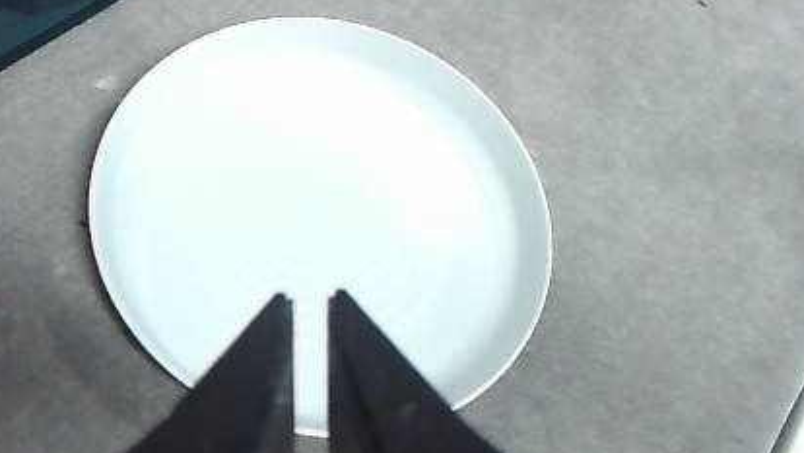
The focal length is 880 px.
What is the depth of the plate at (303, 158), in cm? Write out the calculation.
Physical size ≈ 18.4 cm
Opposite edges: (106, 133), (538, 313)
Size in pixels = √((538 − 106)² + (313 − 133)²) = 468 px
Distance from the camera = focal length × physical size / size in pixels = 880 × 18.4 / 468 = 34.6 cm
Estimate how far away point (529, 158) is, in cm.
37.8
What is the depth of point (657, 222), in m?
0.40
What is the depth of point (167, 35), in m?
0.41
